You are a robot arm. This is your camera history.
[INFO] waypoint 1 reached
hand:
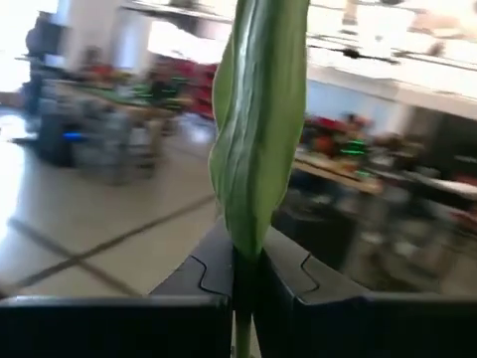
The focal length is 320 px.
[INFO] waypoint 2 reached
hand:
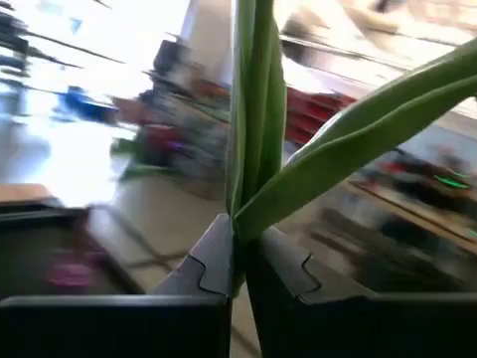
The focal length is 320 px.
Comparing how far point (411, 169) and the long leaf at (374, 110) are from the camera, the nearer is the long leaf at (374, 110).
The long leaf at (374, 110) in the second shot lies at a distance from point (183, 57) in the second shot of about 13.2 ft.
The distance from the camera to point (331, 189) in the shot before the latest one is 9.7 ft.
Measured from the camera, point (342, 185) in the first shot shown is 9.5 ft away.
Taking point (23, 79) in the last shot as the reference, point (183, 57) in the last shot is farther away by 1.9 ft.
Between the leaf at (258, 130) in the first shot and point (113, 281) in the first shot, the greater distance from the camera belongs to point (113, 281) in the first shot.
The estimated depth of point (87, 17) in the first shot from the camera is 11.5 ft.
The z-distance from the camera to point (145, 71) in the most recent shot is 12.4 ft.
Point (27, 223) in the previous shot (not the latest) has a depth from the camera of 7.0 ft.
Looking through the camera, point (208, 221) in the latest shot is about 9.7 ft away.
